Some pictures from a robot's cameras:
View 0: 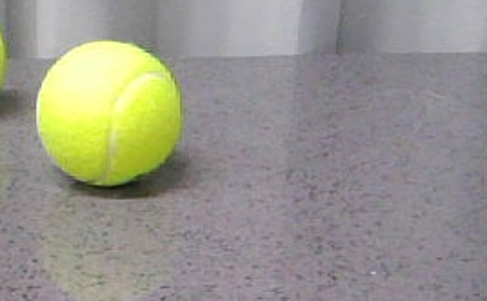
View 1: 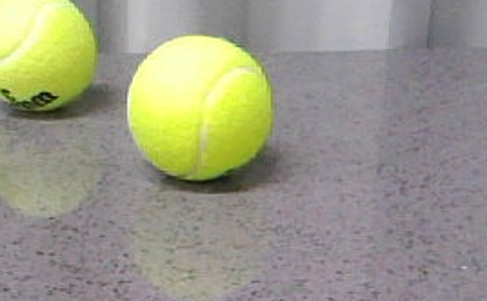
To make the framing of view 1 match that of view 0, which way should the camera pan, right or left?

right

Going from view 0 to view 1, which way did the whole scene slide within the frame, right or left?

right

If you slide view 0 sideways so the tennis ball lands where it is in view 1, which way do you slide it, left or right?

right

